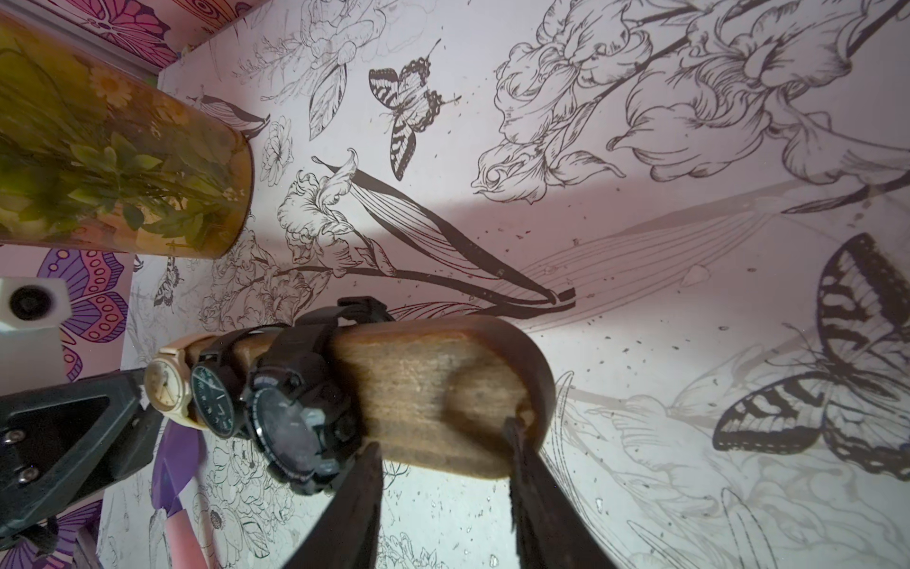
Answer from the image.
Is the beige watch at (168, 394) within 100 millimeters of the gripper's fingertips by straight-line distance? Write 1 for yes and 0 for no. 0
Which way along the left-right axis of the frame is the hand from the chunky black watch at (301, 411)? Right
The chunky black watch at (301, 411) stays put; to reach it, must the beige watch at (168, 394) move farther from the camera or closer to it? Closer
